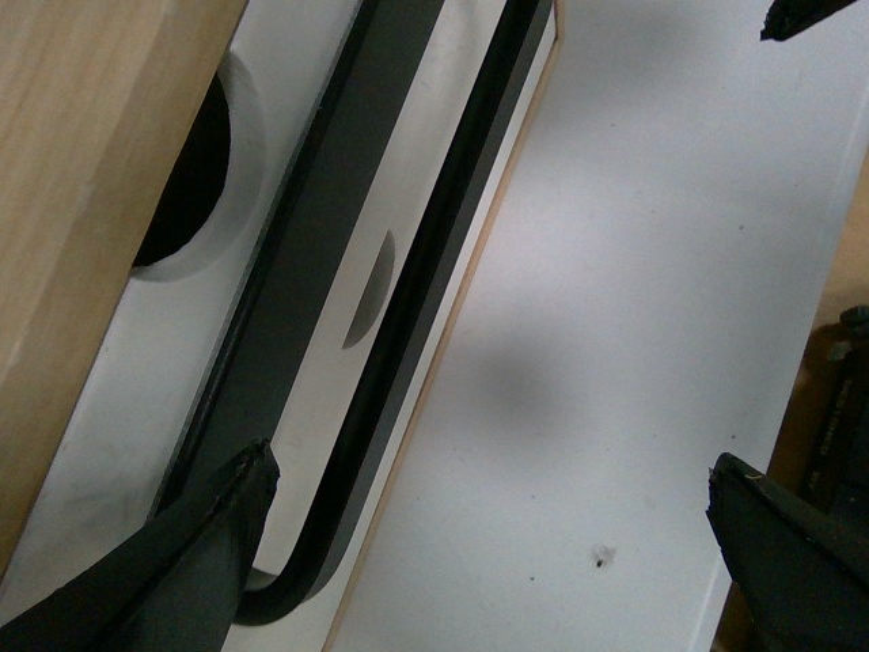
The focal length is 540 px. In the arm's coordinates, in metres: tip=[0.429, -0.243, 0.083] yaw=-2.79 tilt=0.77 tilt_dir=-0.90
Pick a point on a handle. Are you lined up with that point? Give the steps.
Handle: pixel (314, 231)
Going straight down, the gripper lands at: (548, 445)
Offset right in the picture ~ -0.037 m
Offset up in the picture ~ 0.045 m
Picture right, in the arm's axes = (cos(yaw), sin(yaw)) = (cos(-2.79), sin(-2.79)) = (-0.939, -0.344)
Picture up, in the arm's axes = (-sin(yaw), cos(yaw)) = (0.344, -0.939)
Move = offset right * picture right + offset up * picture up = -0.037 * (-0.939, -0.344) + 0.045 * (0.344, -0.939) = (0.050, -0.030) m
Target = tip + move = (0.429, -0.243) + (0.050, -0.030) = (0.479, -0.273) m
Length of the move = sqrt(0.050**2 + (-0.030)**2) = 0.058 m
Lined up (within 0.02 m)? 0.058 >= 0.02, so no
